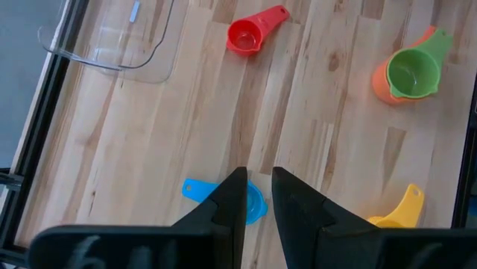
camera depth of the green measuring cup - 40 cm
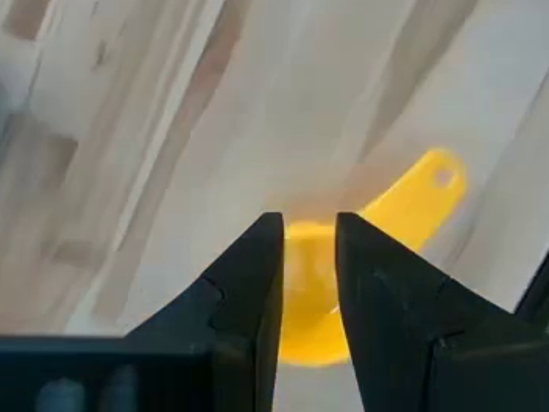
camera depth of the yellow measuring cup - 25 cm
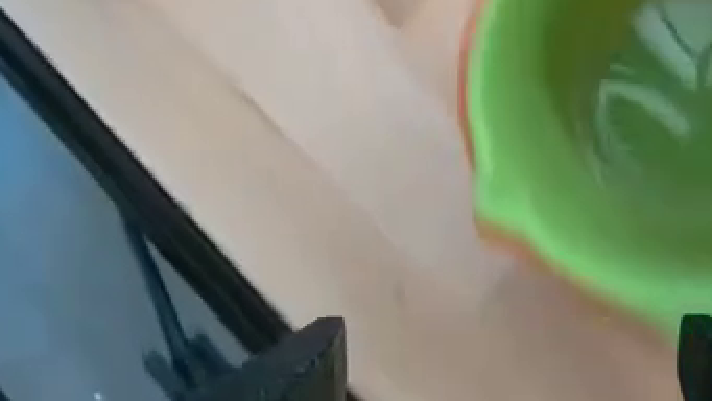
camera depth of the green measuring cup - 15 cm
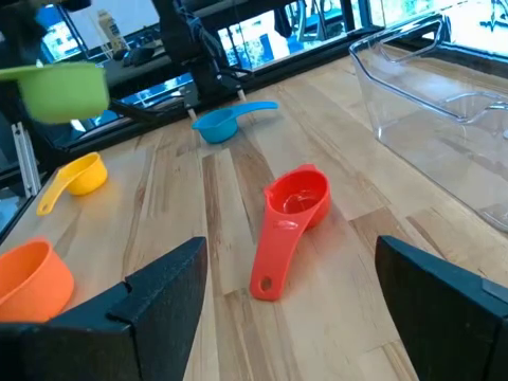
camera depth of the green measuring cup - 32 cm
